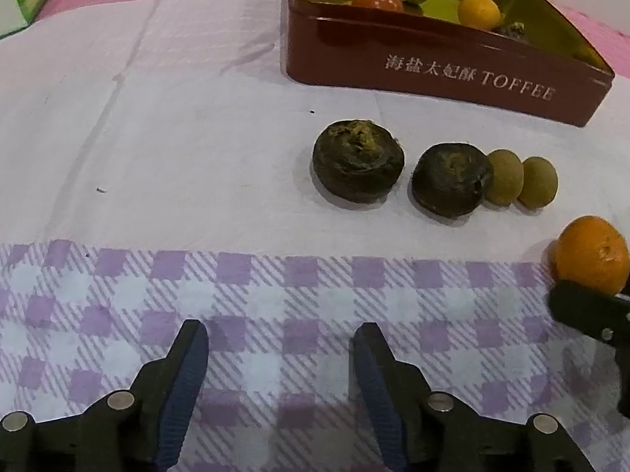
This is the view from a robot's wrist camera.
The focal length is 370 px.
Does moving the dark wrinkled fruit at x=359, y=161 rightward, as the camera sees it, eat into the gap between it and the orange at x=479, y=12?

Yes.

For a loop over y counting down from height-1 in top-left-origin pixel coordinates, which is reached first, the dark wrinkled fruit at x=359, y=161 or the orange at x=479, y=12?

The dark wrinkled fruit.

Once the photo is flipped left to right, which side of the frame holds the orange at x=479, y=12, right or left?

Left.

